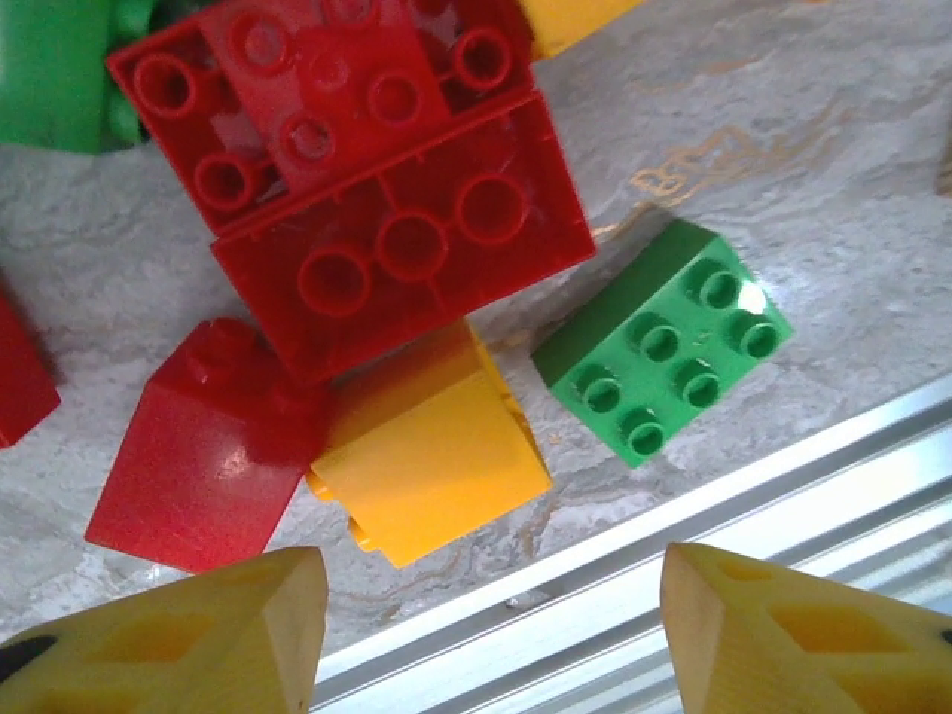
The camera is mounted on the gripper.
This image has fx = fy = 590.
> If the green six-stud brick at <662, 359> were nudged slightly to the right from the camera's view, would the green six-stud brick at <662, 359> and the orange-yellow brick at <433, 454> end up closer together or further apart? Format: JSON
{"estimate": "further apart"}
> Using pixel coordinates with the origin at the top-left corner, does the green six-stud brick at <662, 359> have a smaller x value than the orange-yellow brick at <433, 454>? Format: JSON
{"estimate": "no"}
